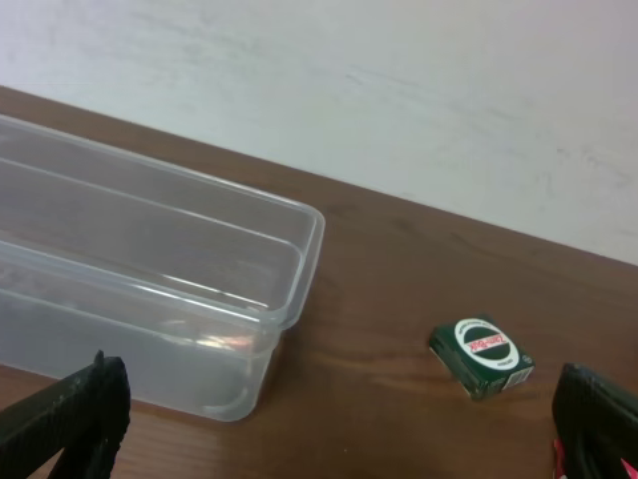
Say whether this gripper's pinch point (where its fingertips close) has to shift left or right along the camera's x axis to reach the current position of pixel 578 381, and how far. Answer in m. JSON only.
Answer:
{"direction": "right", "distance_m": 0.047}

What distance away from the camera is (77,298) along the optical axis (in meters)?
0.220

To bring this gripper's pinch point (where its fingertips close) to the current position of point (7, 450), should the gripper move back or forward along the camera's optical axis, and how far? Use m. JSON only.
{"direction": "back", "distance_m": 0.029}

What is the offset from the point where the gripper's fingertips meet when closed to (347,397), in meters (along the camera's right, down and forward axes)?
(0.016, 0.077, 0.210)

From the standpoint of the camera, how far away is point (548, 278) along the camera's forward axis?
528 mm

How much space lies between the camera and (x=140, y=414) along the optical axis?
0.259 m

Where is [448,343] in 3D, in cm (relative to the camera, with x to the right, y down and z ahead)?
(10.6, 8.5, 34.7)

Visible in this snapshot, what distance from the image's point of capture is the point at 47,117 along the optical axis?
55.9 centimetres

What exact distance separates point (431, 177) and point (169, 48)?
383 mm

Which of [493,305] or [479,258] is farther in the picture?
[479,258]

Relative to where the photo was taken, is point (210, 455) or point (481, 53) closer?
point (210, 455)

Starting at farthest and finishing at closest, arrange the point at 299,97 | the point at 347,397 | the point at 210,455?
the point at 299,97 → the point at 347,397 → the point at 210,455

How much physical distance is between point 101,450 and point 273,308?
26.9cm

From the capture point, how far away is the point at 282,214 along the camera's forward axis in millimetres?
314

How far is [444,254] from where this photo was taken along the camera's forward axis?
0.512 m

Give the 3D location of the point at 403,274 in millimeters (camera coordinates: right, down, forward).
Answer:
(90, 37, 454)

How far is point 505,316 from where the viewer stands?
1.428 ft

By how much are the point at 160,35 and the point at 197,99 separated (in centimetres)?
8.6

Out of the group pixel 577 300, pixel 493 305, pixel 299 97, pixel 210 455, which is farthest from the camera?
pixel 299 97

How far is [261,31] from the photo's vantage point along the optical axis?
0.529 metres

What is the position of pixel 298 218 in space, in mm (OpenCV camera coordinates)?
(-14, -15, 314)

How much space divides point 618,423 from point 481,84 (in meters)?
0.533

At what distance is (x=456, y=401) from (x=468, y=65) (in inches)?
15.65

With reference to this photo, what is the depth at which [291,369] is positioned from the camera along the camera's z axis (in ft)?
1.031

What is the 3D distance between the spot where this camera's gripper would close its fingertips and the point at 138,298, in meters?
0.147

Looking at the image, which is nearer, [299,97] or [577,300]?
[577,300]

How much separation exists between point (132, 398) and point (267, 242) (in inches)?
5.29
